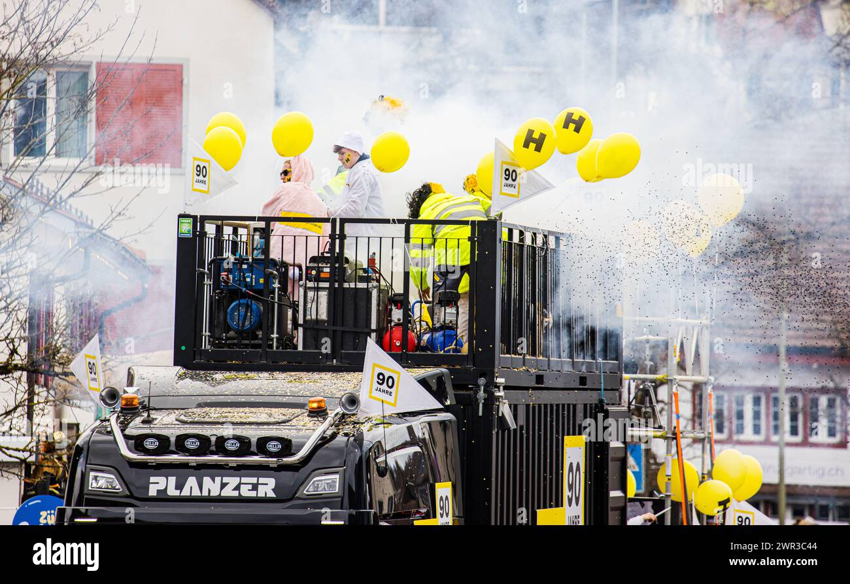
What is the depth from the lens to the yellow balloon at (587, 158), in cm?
2057.8
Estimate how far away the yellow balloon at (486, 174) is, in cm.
2057.8
